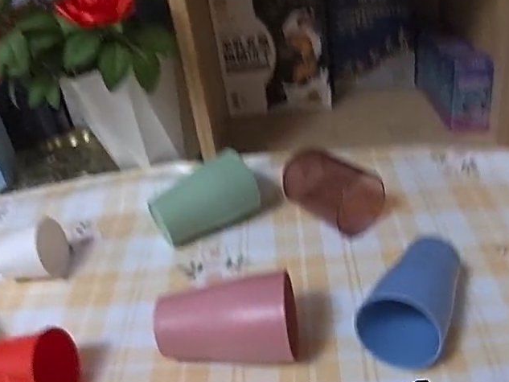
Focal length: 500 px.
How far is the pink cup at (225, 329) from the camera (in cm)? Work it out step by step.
Real size ≈ 6.2 cm
Edges: (221, 281), (229, 363)
Size in pixels = √((229 - 221)² + (363 - 281)²) = 82 px
Distance = focal length × real size / size in pixels = 500 × 6.2 / 82 = 37.8 cm
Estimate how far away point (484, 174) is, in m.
0.534
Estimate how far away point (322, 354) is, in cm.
39.0
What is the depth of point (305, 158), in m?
0.502
